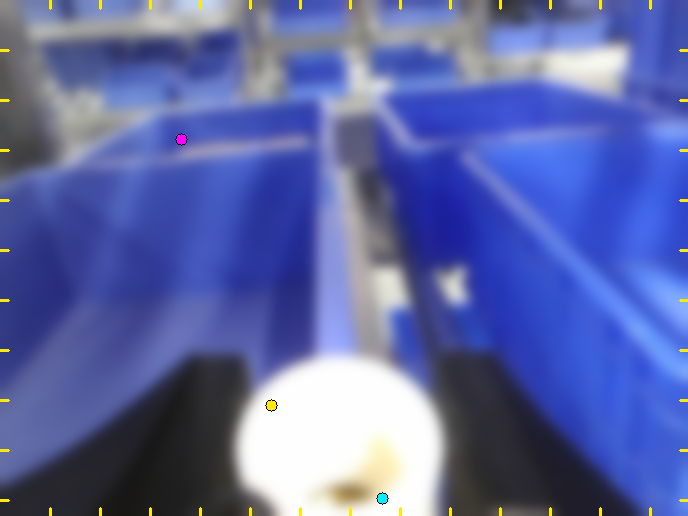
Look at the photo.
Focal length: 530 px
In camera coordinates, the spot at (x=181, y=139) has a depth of 102.0 centimetres.
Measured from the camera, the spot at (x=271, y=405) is 9.6 centimetres away.
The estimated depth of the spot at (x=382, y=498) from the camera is 7.9 centimetres.
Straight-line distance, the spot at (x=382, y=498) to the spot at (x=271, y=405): 2.6 centimetres.
